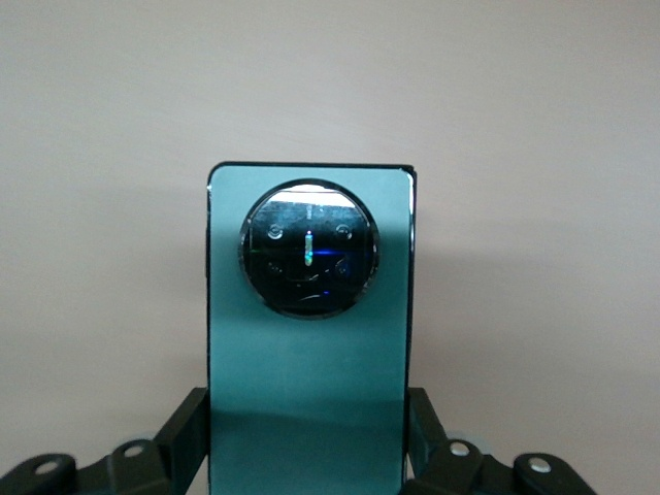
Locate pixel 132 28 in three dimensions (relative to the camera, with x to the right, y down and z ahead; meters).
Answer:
(-0.109, -0.122, 0.215)

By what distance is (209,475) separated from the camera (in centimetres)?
13.6

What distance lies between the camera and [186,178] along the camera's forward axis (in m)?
0.23

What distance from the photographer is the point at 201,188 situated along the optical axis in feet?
0.75

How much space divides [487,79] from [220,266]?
0.607 ft

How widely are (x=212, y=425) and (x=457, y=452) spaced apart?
0.08 m

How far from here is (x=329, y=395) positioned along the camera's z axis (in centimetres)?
13.3

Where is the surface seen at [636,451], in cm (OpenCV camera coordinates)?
(19.5, 12.8, 25.5)

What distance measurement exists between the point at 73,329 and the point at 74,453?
0.08m

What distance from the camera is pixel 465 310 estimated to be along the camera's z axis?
0.24 m

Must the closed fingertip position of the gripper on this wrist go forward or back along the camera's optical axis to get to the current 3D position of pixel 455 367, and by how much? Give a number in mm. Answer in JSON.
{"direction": "forward", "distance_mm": 81}

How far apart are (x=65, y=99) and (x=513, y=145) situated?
0.25 meters

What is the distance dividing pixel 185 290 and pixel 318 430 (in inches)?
5.35

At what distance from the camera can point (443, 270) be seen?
0.24 meters

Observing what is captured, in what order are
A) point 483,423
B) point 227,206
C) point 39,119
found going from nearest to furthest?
1. point 227,206
2. point 39,119
3. point 483,423

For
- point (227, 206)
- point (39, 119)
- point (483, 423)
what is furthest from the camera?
point (483, 423)

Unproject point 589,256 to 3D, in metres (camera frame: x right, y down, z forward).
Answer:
(0.154, 0.003, 0.238)

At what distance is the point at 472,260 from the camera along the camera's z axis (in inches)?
9.31

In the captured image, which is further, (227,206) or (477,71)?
(477,71)

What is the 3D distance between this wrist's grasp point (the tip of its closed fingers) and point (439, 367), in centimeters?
11.1

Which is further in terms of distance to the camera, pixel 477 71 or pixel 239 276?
pixel 477 71

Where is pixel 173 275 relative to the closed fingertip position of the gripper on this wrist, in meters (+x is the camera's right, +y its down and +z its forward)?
(-0.083, -0.048, 0.069)

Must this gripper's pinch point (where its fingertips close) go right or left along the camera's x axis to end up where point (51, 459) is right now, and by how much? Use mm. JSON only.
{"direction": "left", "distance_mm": 63}

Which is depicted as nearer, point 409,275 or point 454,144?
point 409,275

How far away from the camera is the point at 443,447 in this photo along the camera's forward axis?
0.368 feet

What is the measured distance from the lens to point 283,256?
0.407 feet

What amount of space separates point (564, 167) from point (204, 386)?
25.0cm
